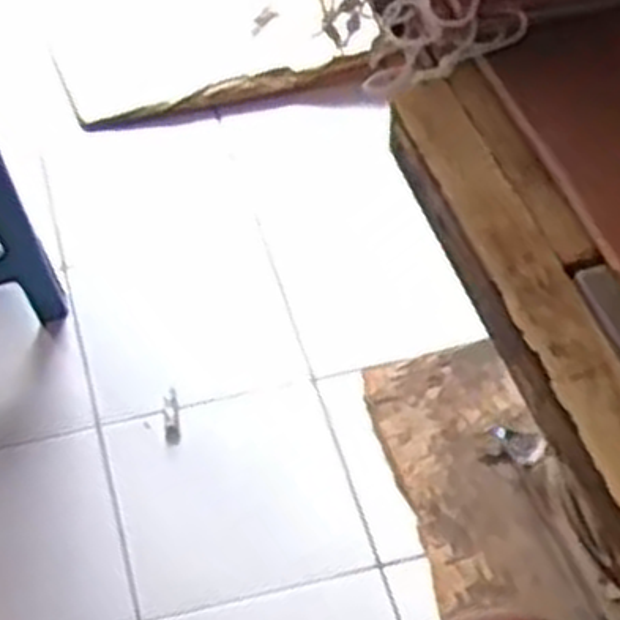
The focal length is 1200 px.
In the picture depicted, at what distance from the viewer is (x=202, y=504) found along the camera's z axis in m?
1.574

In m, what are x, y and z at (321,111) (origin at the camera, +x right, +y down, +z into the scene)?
(0.017, -0.340, 2.095)

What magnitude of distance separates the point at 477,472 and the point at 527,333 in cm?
107.1

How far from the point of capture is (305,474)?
1.604m

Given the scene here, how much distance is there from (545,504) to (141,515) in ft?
1.721

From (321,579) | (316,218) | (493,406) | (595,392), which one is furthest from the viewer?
(316,218)

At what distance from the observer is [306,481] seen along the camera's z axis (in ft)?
5.213

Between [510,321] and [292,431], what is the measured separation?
43.91 inches

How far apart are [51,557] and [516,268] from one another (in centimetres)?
114.2

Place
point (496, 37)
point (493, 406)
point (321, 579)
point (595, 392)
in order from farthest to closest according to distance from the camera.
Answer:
point (493, 406)
point (321, 579)
point (496, 37)
point (595, 392)

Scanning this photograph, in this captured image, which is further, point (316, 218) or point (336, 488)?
point (316, 218)

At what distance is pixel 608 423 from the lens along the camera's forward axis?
512mm

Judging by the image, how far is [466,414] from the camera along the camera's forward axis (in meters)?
1.648

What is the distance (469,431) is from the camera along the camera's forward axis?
1.634m

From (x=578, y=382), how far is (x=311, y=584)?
1010 millimetres

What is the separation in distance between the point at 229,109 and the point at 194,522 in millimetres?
827

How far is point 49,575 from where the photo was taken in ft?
5.126

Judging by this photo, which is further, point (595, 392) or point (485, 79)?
point (485, 79)

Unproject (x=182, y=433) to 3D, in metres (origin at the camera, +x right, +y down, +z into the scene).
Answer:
(-0.176, 0.170, 1.644)

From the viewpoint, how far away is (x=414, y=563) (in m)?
1.506

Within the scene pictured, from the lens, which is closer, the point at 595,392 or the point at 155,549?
the point at 595,392

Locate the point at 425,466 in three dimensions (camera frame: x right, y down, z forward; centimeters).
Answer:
(15.3, 20.8, 160.5)

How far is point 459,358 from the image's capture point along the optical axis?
67.88 inches
